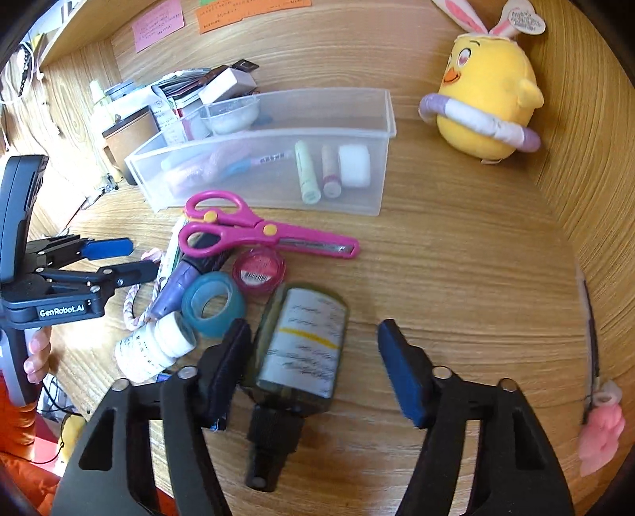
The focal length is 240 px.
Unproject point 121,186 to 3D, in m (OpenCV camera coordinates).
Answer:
(-0.353, -0.144, 0.336)

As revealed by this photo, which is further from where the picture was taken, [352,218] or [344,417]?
[352,218]

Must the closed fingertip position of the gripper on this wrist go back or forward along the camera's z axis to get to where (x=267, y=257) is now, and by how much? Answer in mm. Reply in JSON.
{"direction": "forward", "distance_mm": 32}

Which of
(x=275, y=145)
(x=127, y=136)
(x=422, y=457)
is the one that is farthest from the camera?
(x=127, y=136)

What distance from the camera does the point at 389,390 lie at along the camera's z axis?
0.11 metres

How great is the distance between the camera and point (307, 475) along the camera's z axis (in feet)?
0.28

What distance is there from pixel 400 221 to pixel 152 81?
1.900 feet

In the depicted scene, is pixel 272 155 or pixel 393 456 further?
pixel 272 155

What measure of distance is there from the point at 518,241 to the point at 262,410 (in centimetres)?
22.6

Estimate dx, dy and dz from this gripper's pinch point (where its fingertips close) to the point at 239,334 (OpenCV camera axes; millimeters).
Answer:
(-32, -7, -33)

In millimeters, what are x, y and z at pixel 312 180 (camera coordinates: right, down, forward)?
(0, -63, 178)

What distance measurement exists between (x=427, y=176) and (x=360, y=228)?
11.2 cm

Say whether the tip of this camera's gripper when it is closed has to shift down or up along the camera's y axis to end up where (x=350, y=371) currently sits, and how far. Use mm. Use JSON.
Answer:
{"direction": "down", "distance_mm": 20}

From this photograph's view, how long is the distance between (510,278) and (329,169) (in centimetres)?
15.7

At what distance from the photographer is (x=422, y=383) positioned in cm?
6.8

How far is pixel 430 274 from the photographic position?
5.93 inches

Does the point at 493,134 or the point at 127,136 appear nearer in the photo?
the point at 493,134

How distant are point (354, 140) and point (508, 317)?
0.505ft

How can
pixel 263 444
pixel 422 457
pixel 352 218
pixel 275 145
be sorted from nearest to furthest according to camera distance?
pixel 422 457
pixel 263 444
pixel 275 145
pixel 352 218

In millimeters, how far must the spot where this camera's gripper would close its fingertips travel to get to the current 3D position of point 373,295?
44

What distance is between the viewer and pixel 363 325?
0.444ft

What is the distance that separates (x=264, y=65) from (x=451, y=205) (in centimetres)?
37.2

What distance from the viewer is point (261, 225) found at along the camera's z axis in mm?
164

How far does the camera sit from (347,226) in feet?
0.62

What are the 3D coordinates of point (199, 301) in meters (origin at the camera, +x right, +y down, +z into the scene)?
(-0.073, 0.024, 0.146)

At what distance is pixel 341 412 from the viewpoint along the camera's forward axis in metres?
0.11

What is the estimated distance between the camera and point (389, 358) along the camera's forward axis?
95 millimetres
